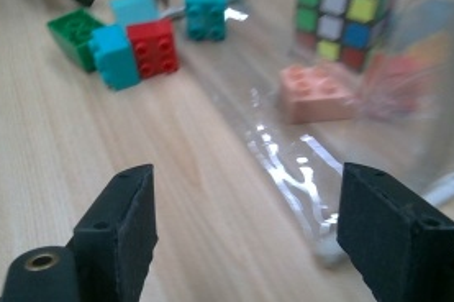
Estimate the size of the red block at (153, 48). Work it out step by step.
True size ≈ 3.4 cm
Endpoints: (148, 23), (158, 73)
Apparent size = √((158 − 148)² + (73 − 23)²) = 51 px
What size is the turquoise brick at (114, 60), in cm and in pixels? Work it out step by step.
True size ≈ 4.2 cm
Endpoints: (103, 27), (124, 87)
Apparent size = √((124 − 103)² + (87 − 27)²) = 64 px
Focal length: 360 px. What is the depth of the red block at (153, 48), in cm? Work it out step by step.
Depth = focal length × true size ÷ apparent size = 360 × 3.4 ÷ 51 = 24.0 cm
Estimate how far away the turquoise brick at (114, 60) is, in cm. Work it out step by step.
Depth = focal length × true size ÷ apparent size = 360 × 4.2 ÷ 64 = 23.6 cm
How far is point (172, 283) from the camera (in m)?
0.167
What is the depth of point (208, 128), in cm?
22.7
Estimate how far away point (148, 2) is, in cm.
26.7
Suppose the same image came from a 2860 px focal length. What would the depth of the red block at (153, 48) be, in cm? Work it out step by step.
Depth = focal length × true size ÷ apparent size = 2860 × 3.4 ÷ 51 = 190.7 cm
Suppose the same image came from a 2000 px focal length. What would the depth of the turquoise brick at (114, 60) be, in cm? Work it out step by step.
Depth = focal length × true size ÷ apparent size = 2000 × 4.2 ÷ 64 = 131.2 cm
